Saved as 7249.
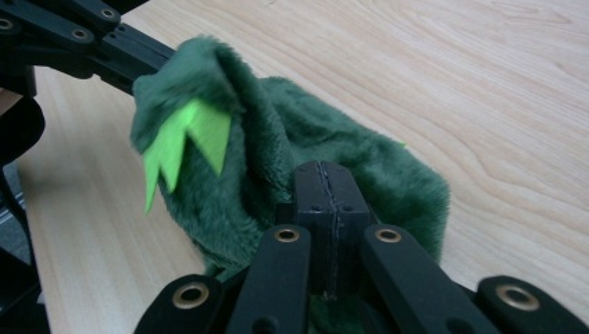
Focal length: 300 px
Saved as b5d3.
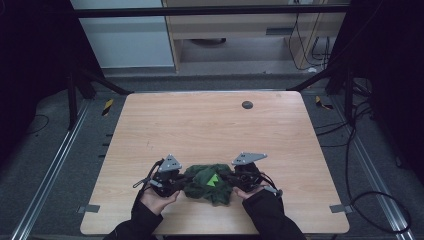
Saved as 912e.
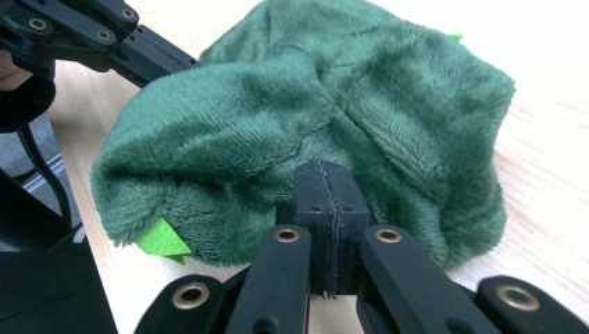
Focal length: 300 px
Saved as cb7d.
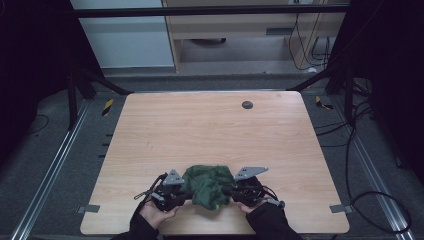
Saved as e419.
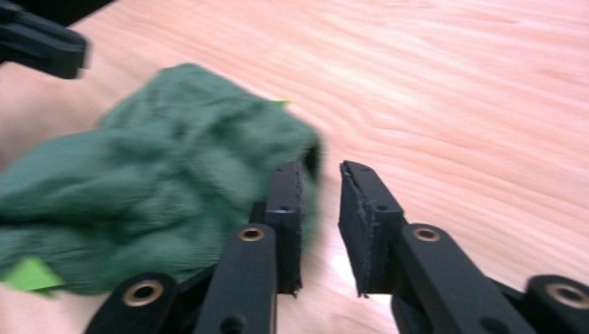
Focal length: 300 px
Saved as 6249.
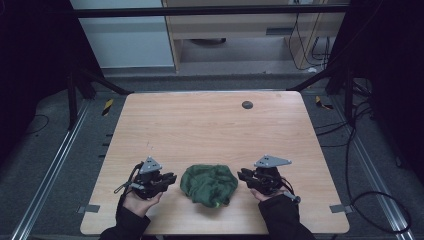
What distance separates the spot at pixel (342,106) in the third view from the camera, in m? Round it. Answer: 0.13
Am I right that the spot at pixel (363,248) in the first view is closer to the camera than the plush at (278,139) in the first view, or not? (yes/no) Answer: Yes.
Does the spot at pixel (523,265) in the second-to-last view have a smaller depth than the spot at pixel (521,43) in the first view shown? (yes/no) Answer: Yes.
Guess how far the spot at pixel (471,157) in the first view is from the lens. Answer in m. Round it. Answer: 0.18
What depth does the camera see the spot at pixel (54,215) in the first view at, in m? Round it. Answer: 0.23
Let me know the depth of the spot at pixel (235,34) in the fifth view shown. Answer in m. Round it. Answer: 0.33
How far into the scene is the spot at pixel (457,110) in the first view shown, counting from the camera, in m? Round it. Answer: 0.21
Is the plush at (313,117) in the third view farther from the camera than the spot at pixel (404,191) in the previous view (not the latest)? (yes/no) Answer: No.
